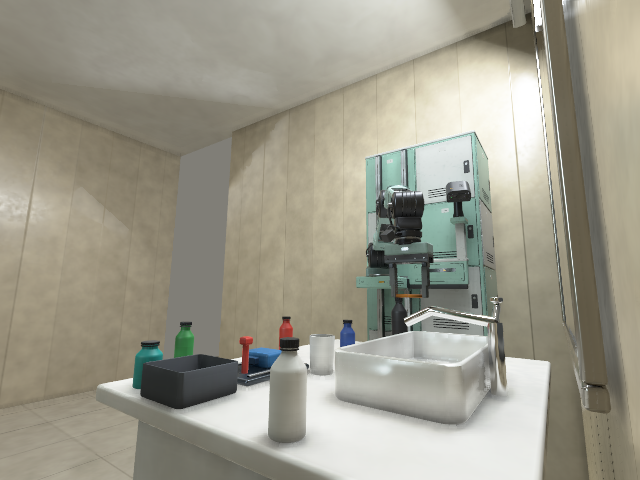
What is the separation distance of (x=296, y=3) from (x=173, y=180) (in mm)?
2840

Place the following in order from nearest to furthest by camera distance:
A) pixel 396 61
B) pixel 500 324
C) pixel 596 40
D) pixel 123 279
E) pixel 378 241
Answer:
pixel 596 40 < pixel 500 324 < pixel 378 241 < pixel 396 61 < pixel 123 279

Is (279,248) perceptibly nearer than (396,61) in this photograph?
No

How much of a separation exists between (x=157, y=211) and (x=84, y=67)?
1703 millimetres

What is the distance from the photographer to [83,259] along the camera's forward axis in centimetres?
329.8

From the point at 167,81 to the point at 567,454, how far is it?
11.919ft

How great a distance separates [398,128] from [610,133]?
2229mm

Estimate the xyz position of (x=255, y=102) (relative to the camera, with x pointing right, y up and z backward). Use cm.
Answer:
(-59.3, 126.3, -304.2)

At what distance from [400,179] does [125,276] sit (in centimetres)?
325.6

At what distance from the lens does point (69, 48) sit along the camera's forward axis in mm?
2398

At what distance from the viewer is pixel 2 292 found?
2795mm

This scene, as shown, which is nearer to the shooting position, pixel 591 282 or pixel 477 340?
pixel 591 282

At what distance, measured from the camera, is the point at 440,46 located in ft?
7.637

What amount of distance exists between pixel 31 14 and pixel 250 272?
2.338 m

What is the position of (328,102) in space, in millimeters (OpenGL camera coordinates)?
(74, 1192, -2870)

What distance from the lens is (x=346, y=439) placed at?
0.448 meters

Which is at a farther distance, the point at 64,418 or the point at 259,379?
the point at 64,418

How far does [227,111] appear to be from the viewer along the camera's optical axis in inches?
125.97

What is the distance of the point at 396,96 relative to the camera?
2493 mm

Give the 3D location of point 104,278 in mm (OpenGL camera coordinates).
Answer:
(-2238, -400, -3438)

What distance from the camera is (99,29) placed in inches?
87.40

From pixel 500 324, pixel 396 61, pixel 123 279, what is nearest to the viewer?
pixel 500 324

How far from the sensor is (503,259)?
193.2cm
